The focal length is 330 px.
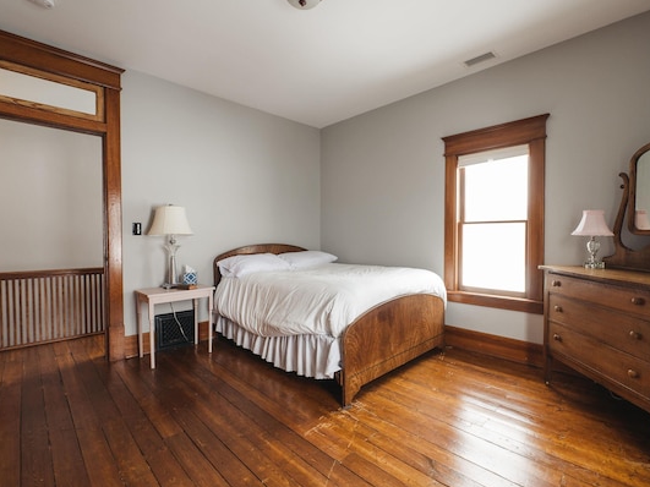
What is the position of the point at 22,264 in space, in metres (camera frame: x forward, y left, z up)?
(4.07, 3.47, -0.25)

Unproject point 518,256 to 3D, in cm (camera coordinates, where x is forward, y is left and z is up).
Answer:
(300, -184, -12)

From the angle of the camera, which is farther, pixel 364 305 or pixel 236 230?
pixel 236 230

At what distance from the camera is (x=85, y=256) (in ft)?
14.8

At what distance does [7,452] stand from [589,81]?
178 inches

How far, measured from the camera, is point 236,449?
1830mm

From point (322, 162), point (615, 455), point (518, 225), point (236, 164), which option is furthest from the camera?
point (322, 162)

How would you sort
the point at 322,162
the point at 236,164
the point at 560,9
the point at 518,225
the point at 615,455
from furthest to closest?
the point at 322,162 → the point at 236,164 → the point at 518,225 → the point at 560,9 → the point at 615,455

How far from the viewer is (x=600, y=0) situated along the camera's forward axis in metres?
2.11

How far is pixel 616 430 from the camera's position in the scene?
1.85m

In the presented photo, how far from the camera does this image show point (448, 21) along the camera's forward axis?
239cm

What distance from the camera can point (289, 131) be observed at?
15.1ft

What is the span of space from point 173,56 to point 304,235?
8.44 ft

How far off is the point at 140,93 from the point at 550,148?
12.7ft

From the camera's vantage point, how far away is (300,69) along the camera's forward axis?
10.5 ft

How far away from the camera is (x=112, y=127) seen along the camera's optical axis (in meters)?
3.19

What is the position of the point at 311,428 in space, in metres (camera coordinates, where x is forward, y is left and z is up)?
(2.01, 0.07, -1.12)

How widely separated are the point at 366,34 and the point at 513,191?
1929mm

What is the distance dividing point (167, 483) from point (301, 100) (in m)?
3.71

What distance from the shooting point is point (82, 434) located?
202 centimetres

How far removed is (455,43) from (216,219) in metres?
2.98

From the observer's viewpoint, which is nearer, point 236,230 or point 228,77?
point 228,77
